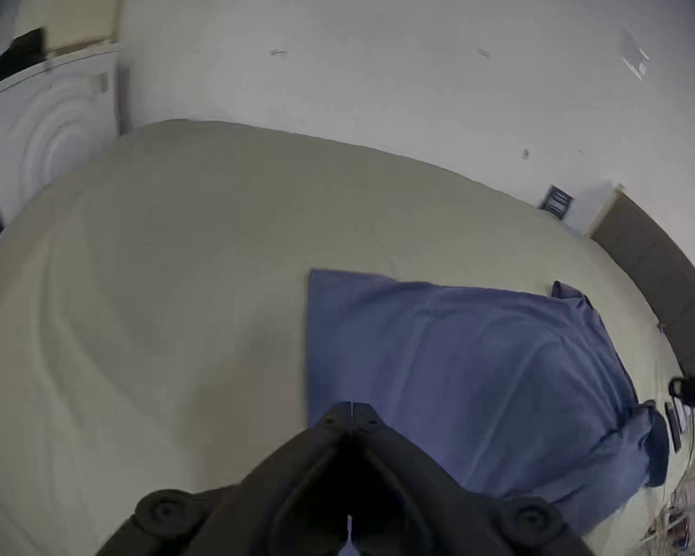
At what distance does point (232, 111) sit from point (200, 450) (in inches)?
39.16

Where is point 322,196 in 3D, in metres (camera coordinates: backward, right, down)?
(-0.486, -0.047, -0.155)

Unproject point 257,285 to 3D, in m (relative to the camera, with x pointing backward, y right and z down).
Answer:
(-0.292, -0.104, 0.008)

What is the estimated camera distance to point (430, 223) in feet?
1.64

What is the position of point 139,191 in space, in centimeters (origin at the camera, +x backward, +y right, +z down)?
(-39.6, -40.3, -17.5)

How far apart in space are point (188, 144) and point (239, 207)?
1.390ft

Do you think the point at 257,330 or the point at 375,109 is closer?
the point at 257,330

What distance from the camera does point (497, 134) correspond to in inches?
31.63

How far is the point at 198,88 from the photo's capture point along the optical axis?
694 mm

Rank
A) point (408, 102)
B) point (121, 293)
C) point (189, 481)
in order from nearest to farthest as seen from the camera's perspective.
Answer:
point (189, 481) < point (121, 293) < point (408, 102)

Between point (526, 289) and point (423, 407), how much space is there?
0.34 meters

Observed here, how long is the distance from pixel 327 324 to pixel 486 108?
37.89 inches

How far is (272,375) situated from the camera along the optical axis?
22.0 cm

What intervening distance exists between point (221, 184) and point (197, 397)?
1.320 feet

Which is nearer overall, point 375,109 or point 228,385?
point 228,385

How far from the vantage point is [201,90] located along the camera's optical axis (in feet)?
2.30

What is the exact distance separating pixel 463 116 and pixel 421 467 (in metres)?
1.03

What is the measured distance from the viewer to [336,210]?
0.45m

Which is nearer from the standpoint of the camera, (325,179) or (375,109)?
(325,179)

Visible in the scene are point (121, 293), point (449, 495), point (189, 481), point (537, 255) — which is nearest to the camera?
point (449, 495)

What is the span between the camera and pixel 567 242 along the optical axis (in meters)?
0.72

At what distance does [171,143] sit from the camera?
596mm

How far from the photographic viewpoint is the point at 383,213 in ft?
1.59
